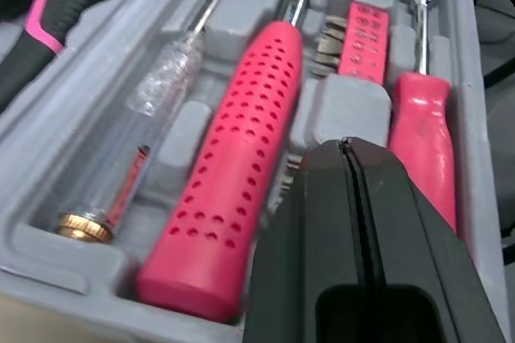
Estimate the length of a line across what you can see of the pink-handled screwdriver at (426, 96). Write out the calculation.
Real size ≈ 1.8 cm
Edges: (395, 98), (447, 96)
Size in the image = √((447 - 395)² + (98 - 96)²) = 52 px
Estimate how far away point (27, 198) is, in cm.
9.3
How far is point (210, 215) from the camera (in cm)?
9.9
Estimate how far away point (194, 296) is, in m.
0.087
